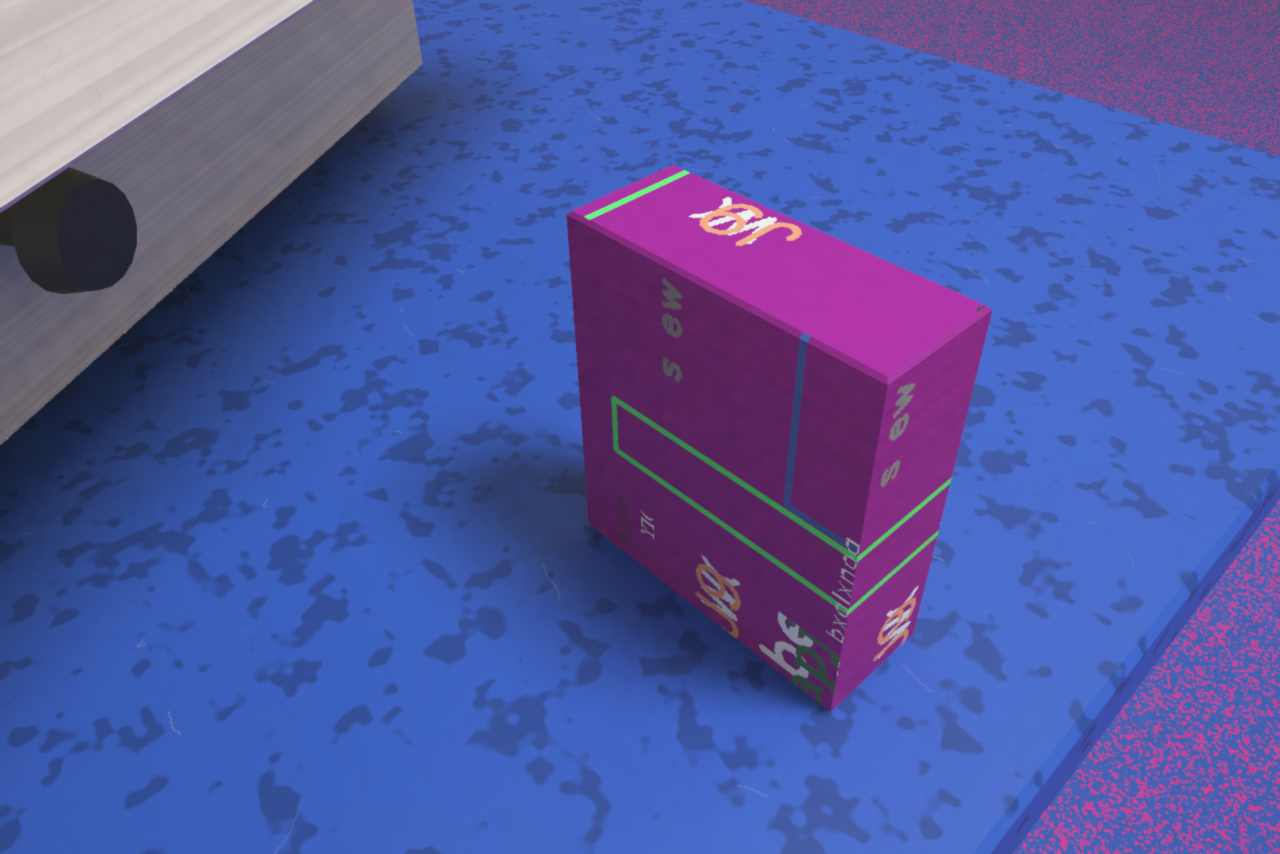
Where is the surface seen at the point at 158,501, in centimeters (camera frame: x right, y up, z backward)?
(-11.6, -1.8, -24.6)

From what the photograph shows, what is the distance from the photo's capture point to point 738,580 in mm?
200

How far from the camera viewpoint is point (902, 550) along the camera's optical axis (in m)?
0.182

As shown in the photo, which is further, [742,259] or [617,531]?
[617,531]

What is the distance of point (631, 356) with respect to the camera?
0.191 m

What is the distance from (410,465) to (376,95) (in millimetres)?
193

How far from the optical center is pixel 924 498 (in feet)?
0.583

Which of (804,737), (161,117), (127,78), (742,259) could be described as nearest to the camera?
(127,78)

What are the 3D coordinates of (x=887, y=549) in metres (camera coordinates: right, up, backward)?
(0.043, -0.021, -0.177)

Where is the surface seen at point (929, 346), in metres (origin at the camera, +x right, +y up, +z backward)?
(0.043, 0.012, -0.151)

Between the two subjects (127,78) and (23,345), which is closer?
(127,78)

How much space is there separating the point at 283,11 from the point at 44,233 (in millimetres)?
103

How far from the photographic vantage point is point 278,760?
0.630ft

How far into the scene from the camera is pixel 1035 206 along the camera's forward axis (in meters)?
0.348

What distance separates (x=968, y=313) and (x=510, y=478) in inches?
5.01

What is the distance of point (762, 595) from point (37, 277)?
166 millimetres

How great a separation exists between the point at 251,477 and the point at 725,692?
12.9 centimetres

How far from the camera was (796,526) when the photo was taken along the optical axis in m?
0.177

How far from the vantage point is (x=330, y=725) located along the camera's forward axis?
19.8cm

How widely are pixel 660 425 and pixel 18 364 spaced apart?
159 mm

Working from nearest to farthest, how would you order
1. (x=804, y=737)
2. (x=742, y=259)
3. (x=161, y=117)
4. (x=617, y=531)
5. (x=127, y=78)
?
(x=127, y=78) → (x=742, y=259) → (x=804, y=737) → (x=617, y=531) → (x=161, y=117)

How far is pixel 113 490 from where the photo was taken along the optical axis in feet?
0.818
